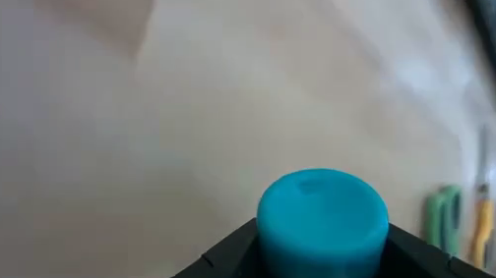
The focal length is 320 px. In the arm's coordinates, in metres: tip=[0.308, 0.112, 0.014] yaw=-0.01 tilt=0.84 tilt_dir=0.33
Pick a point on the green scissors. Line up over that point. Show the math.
Green scissors: at (446, 200)
Spot straight below the gripper: (265, 217)
Gap right in the image ≈ 0.190 m
Gap up in the image ≈ -0.018 m, after correcting for the viewing angle (in raw pixels, the point is above the landing spot)
Image right, in the arm's axes = (cos(yaw), sin(yaw)) = (cos(-0.01), sin(-0.01)) = (1.000, -0.010)
Image up, in the arm's axes = (-sin(yaw), cos(yaw)) = (0.010, 1.000)
Move = gap right · image right + gap up · image up = 0.190 · (1.000, -0.010) + (-0.018) · (0.010, 1.000) = (0.190, -0.020) m
Goal = tip + move = (0.308, 0.112) + (0.190, -0.020) = (0.498, 0.092) m
Length of the move = √(0.190² + (-0.020)²) = 0.191 m
Lined up before moving (within 0.02 m)? 0.191 ≥ 0.02, so no
